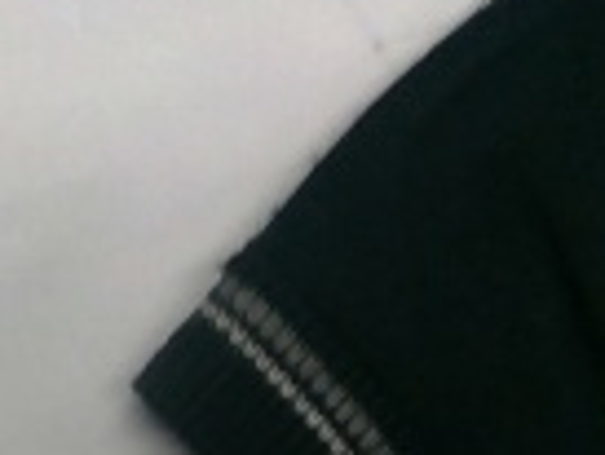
Query: is pixel column 417, row 90 closer than 20 cm to the camera
Yes or no?
Result: Yes
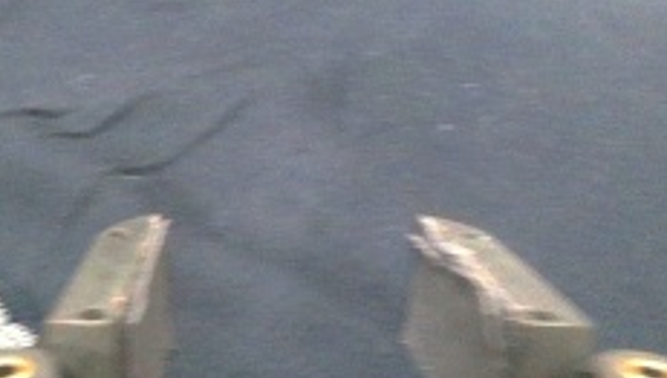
Query: is pixel column 105, row 1 closer than 70 cm to the camera
Yes or no?
Result: Yes
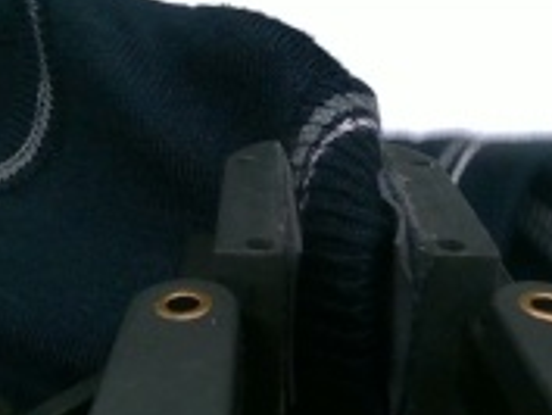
Query: is pixel column 42, row 251 closer than 40 cm to the camera
Yes or no?
Result: Yes
